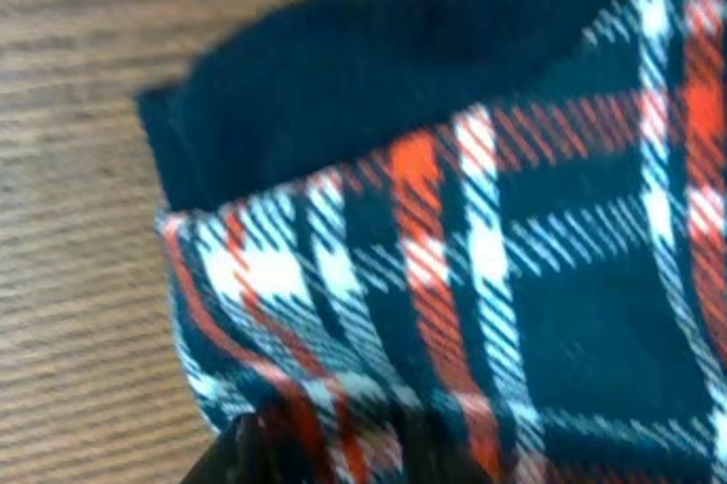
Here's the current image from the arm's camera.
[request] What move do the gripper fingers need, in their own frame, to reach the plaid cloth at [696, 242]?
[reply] right by 39 millimetres, up by 35 millimetres and back by 4 millimetres
